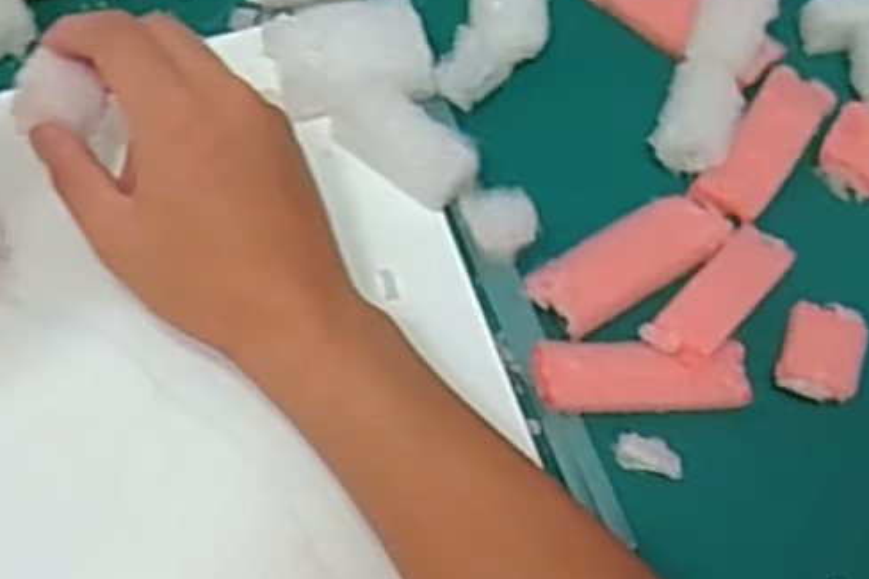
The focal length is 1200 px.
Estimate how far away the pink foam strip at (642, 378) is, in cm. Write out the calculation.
Edges: (531, 376), (747, 376)
Actual size ≈ 8.0 cm
Size in pixels = 747 − 531 = 216 px
Distance = focal length × actual size ÷ size in pixels = 1200 × 8.0 ÷ 216 = 44.4 cm
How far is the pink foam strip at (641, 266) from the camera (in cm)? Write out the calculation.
Edges: (549, 310), (714, 208)
Actual size ≈ 7.4 cm
Size in pixels = √((714 − 549)² + (310 − 208)²) = 194 px
Distance = focal length × actual size ÷ size in pixels = 1200 × 7.4 ÷ 194 = 45.8 cm
